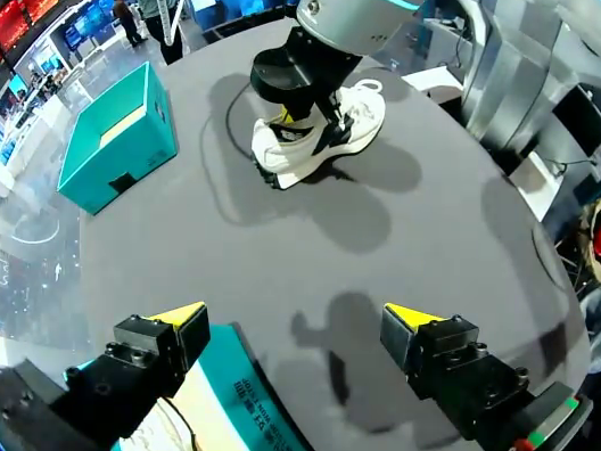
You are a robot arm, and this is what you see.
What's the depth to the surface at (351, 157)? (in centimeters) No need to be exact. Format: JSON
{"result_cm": 43}
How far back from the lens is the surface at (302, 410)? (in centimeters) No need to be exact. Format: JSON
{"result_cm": 28}
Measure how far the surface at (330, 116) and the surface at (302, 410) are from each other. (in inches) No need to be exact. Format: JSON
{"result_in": 16}
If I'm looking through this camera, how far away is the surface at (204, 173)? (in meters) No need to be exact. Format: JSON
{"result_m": 0.46}
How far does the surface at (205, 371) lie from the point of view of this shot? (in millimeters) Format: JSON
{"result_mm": 193}
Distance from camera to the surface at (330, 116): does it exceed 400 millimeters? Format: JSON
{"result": false}
